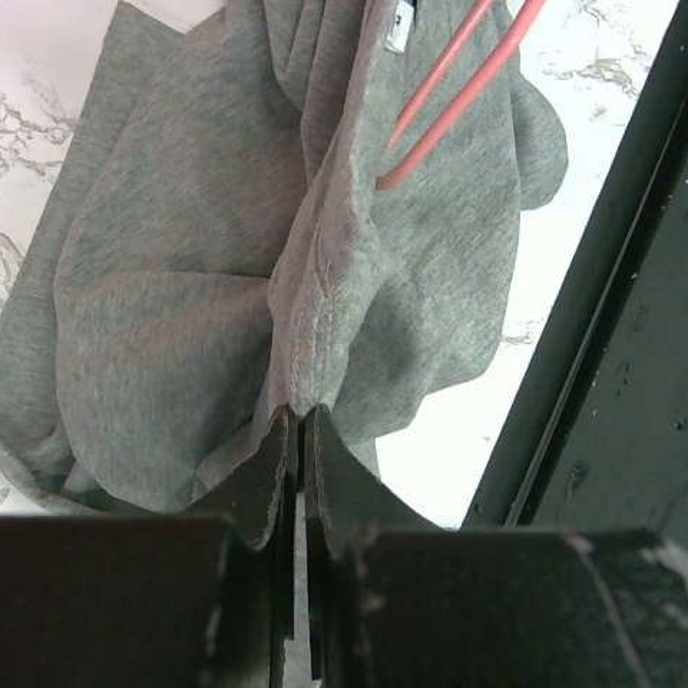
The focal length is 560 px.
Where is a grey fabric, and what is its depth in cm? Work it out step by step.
Position in the image: (222, 273)
Endpoints: (27, 255), (513, 255)
Apparent size = 513 − 27 = 486 px
Physical size ≈ 21.1 cm
Distance from the camera = focal length × physical size ÷ apparent size = 560 × 21.1 ÷ 486 = 24.3 cm
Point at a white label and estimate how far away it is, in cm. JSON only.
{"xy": [397, 35], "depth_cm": 18.5}
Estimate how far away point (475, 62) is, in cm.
21.8
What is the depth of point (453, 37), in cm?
20.8
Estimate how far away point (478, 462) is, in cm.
28.8
